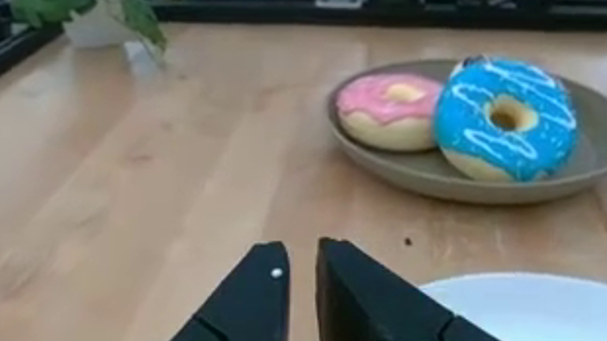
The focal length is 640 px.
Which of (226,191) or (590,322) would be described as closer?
(590,322)

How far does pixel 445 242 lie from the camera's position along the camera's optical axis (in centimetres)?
36.1

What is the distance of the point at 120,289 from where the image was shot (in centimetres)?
32.4

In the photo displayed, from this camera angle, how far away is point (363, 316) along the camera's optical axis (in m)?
0.081

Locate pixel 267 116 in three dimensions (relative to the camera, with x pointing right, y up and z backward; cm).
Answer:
(-3.0, 4.2, -49.6)

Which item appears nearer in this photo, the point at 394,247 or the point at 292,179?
the point at 394,247

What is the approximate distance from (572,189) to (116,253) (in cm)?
26.3

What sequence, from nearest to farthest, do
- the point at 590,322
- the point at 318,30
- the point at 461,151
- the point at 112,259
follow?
1. the point at 590,322
2. the point at 112,259
3. the point at 461,151
4. the point at 318,30

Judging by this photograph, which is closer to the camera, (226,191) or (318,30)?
(226,191)

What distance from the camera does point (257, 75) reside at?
0.569m

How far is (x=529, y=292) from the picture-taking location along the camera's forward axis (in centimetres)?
29.8

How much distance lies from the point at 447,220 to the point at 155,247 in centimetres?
16.8

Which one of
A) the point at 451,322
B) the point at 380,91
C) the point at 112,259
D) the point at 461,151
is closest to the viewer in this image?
the point at 451,322

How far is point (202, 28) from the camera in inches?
27.17

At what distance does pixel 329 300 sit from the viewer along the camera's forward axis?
0.095m

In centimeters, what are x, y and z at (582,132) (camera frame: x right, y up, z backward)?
(18.7, 2.6, -44.9)

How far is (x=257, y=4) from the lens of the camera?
703mm

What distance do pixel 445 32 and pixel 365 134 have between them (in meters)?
0.293

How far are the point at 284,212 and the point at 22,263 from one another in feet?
0.502

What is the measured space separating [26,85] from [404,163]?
35.3 centimetres

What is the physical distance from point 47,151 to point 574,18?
1.747 ft

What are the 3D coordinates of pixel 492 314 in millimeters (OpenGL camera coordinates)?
(83, -64, -294)

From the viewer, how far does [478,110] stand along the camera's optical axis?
0.396 metres
